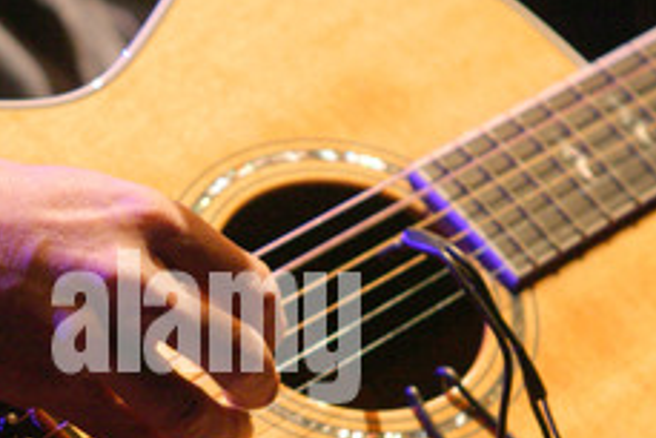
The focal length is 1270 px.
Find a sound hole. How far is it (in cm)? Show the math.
Position in the image: (388, 293)
Edge pixels: (267, 193), (439, 390)
Span in the image = √((439 − 267)² + (390 − 193)²) = 262 px
True span ≈ 10.8 cm
Distance = focal length × true span ÷ span in the image = 1270 × 10.8 ÷ 262 = 52.4 cm
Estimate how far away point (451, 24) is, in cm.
55.4
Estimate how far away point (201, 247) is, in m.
0.39
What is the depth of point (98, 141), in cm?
48.2
